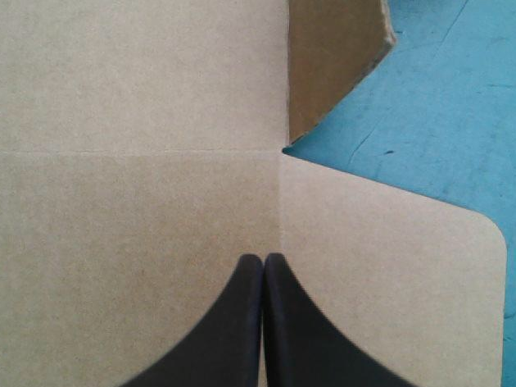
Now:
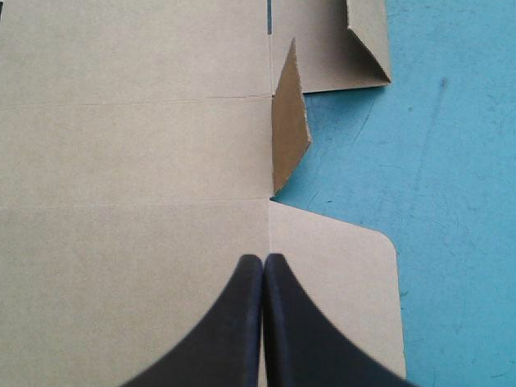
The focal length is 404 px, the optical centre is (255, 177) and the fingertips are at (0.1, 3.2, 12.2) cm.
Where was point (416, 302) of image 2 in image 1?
out of view
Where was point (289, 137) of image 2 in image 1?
[329, 31]
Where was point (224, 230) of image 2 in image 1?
[202, 205]
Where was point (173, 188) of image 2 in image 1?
[110, 126]
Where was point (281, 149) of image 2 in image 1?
[308, 57]
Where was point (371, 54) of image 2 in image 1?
out of view
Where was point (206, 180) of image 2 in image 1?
[168, 112]
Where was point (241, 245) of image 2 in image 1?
[231, 231]
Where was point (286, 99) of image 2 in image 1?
out of view
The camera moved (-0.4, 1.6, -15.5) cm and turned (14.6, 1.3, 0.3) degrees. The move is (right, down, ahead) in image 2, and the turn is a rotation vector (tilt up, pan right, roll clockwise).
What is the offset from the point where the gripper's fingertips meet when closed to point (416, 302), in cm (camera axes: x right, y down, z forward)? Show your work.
Match in image 1: out of view, so can't triangulate
Estimated depth: about 31.7 cm
Right of the camera = (x - centre x) * depth / focal length = (416 - 255) * 31.7 / 404 = 12.6 cm
Down from the camera = (y - centre y) * depth / focal length = (302 - 177) * 31.7 / 404 = 9.8 cm
Offset = (right, down, depth) - fingertips = (12.6, 9.8, 31.7) - (0.1, 3.2, 12.2) = (12.5, 6.6, 19.5) cm
Would closing now pinch that exact spot? no
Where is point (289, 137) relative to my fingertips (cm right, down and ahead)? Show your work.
Match in image 1: (329, 31)
Lens distortion: small
Corrected for the turn = (329, 31) rotated by (-14.6, -1.3, -0.3) degrees = (315, 140)
Shift in x = 315 - 289 = 26 px
Pixels from centre = 315 - 255 = 60 px
Depth = (focal length * move right - pixels from centre * move ahead) / shift = (404 * (-0.4) - 60 * (-15.5)) / 26 = (-161.6 - (-930)) / 26 = 768.4 / 26 = 29.6 cm
Right of the camera = (x - centre x) * depth / focal length = (289 - 255) * 29.6 / 404 = 2.5 cm
Down from the camera = (y - centre y) * depth / focal length = (137 - 177) * 29.6 / 404 = -2.9 cm
Offset = (right, down, depth) - fingertips = (2.5, -2.9, 29.6) - (0.1, 3.2, 12.2) = (2.4, -6.1, 17.4) cm
Would closing now pinch that exact spot? no
